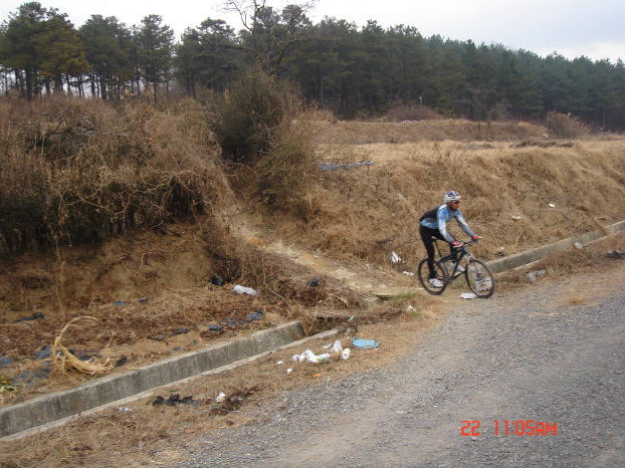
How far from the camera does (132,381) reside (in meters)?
6.47

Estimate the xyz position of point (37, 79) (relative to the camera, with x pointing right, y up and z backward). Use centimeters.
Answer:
(-1550, 870, -3042)

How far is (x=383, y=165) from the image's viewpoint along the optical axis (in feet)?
55.7

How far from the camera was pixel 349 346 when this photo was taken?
24.4ft

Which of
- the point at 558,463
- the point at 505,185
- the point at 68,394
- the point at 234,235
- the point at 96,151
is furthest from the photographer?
the point at 505,185

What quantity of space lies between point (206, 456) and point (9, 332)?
4209mm

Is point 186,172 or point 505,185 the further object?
point 505,185

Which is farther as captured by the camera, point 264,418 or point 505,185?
point 505,185

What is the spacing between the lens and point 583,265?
1197 cm

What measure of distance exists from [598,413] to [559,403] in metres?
0.34

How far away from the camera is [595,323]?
7.45 meters

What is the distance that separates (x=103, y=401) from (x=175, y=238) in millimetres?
4677

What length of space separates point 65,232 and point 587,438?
26.1 ft

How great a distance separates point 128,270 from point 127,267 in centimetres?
6

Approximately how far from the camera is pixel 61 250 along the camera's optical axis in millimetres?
9009

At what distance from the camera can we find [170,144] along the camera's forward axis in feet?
34.0

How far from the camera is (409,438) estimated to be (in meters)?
4.60

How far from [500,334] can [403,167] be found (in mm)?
10417

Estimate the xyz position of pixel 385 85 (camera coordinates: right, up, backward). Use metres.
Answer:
(8.13, 16.54, -60.19)

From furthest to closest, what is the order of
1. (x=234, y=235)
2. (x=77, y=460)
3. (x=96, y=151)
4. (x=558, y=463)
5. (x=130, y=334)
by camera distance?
(x=234, y=235) → (x=96, y=151) → (x=130, y=334) → (x=77, y=460) → (x=558, y=463)

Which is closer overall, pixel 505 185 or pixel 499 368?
pixel 499 368

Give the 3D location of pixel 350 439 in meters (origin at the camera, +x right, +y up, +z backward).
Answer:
(0.33, -1.78, -4.70)

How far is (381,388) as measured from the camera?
5.85m
